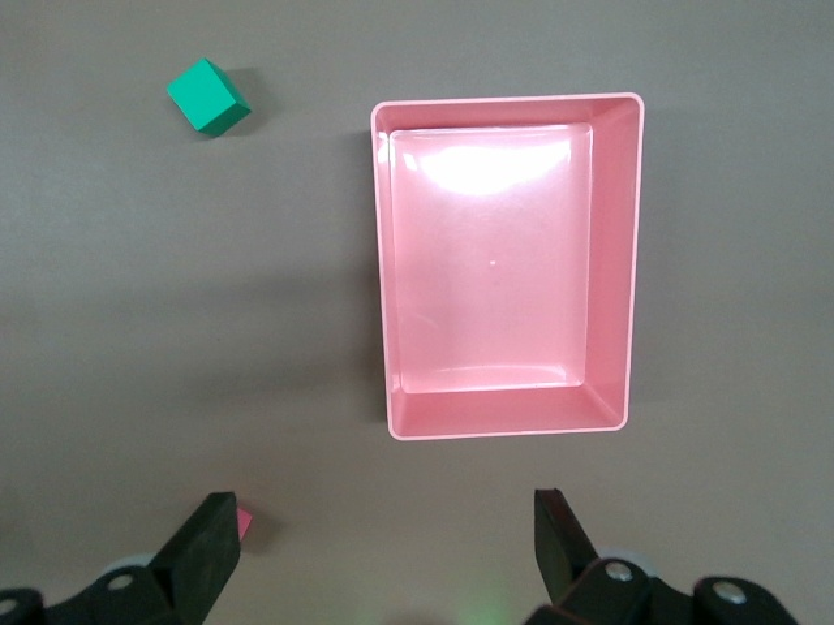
Would cropping away the right half of this picture keep the green cube at [203, 91] in view? yes
To slide the green cube at [203, 91] to the nearest side edge of the photo, which way should it move, right or left? left
